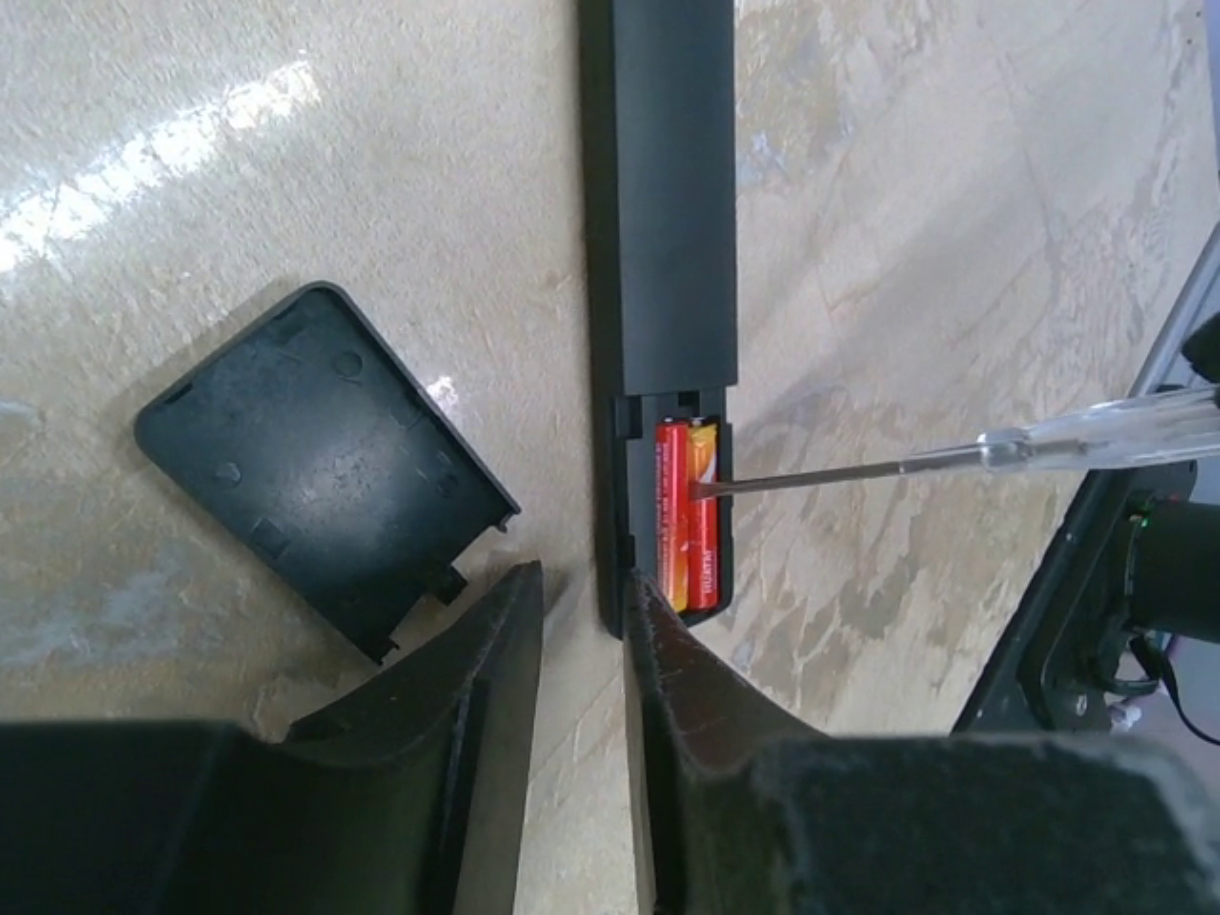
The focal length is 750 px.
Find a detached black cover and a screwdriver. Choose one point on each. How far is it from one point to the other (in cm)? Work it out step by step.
Detached black cover: pixel (302, 437), depth ≈ 12.0 cm
Screwdriver: pixel (1171, 427), depth ≈ 12.1 cm
Offset in the image plane ≈ 14.2 cm
Depth offset = 12.1 - 12.0 = 0.1 cm
Distance = sqrt(offset in the image plane^2 + depth offset^2) = sqrt(14.2^2 + 0.1^2) = 14.2 cm
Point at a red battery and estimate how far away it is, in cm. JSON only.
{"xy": [671, 433], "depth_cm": 16.2}
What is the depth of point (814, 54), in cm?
19.8
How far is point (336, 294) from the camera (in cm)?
11.9
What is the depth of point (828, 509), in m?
0.221
